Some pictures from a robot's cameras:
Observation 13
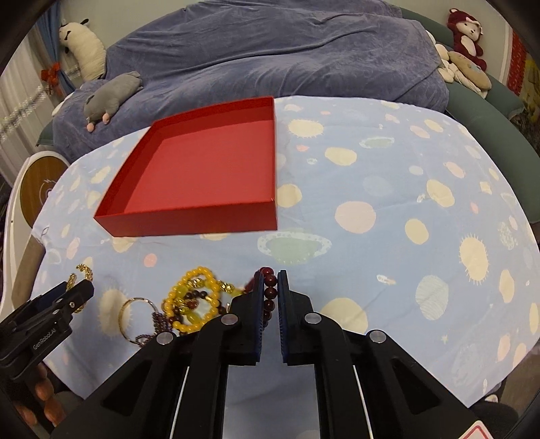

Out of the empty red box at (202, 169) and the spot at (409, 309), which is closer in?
spot at (409, 309)
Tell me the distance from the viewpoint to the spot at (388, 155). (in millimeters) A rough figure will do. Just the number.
271
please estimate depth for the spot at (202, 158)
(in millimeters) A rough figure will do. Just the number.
308
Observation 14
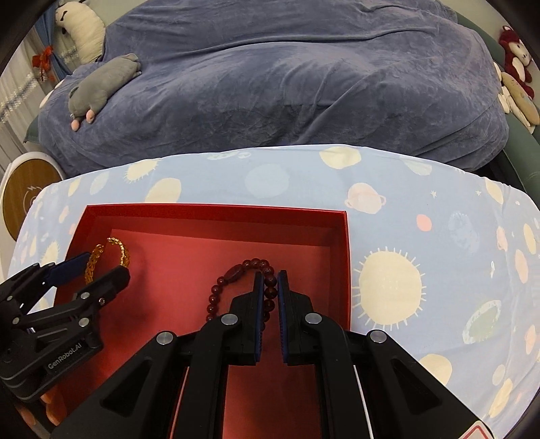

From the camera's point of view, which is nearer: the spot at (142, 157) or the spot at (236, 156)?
spot at (236, 156)
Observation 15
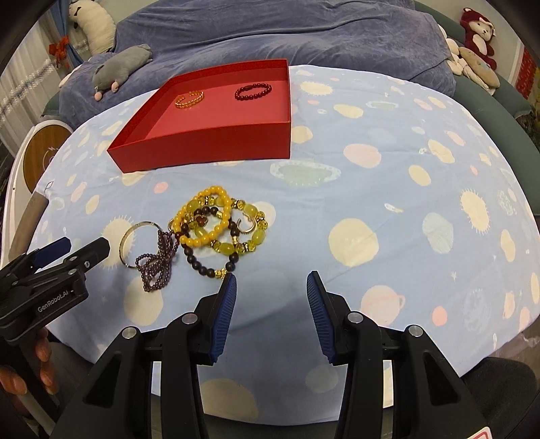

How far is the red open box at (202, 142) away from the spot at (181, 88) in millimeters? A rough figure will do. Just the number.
267
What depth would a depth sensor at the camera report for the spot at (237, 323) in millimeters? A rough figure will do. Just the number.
148
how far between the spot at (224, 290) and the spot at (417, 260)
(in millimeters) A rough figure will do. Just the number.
167
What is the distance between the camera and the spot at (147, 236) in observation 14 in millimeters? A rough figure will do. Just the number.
181
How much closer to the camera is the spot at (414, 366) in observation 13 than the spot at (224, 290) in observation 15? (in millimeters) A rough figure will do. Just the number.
58
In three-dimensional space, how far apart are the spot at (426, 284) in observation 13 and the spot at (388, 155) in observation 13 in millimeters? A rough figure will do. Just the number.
198
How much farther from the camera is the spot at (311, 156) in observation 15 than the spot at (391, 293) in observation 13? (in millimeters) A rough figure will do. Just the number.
55
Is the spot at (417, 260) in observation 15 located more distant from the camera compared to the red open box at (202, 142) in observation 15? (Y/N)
N.
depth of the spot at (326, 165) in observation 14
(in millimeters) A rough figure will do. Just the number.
204
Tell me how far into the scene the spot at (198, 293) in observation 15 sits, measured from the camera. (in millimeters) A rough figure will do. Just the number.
162
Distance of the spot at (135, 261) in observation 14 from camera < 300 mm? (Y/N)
Y.
